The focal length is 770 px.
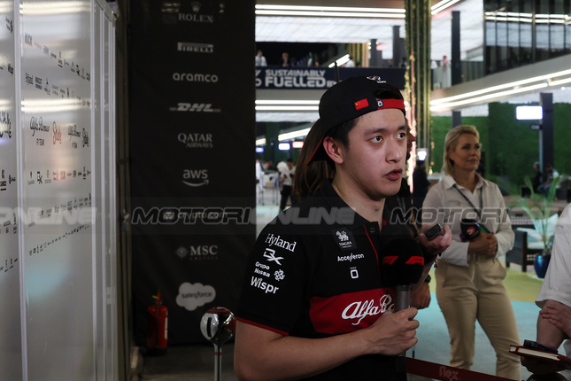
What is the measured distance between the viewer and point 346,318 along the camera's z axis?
1.63 m

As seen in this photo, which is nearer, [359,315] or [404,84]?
[359,315]

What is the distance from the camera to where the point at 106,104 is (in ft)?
11.7

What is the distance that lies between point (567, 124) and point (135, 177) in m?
22.3

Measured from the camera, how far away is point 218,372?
2.97m

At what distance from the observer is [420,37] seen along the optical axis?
18.2 m

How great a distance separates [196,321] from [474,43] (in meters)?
28.9

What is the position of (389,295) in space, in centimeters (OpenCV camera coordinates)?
(23, 24, 172)

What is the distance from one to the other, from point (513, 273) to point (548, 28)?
43.5 ft

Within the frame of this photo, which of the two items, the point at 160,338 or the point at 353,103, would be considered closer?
the point at 353,103

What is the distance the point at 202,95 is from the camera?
6588 mm

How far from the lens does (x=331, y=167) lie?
1.77m

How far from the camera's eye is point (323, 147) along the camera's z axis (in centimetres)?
175

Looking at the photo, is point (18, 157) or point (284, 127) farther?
point (284, 127)

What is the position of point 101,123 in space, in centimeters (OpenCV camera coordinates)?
(-73, -26, 318)

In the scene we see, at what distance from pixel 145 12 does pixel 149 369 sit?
283 cm

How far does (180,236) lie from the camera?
21.5 feet

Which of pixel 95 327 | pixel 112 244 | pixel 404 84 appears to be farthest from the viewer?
pixel 404 84

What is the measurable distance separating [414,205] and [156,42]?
5.23 meters

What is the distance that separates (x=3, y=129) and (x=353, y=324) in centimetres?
80

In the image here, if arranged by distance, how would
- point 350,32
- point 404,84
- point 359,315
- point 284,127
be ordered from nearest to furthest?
point 359,315 → point 404,84 → point 350,32 → point 284,127

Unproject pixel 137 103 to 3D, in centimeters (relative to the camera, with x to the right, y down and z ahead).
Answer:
(-119, -70, 646)

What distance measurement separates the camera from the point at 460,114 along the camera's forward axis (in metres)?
31.9
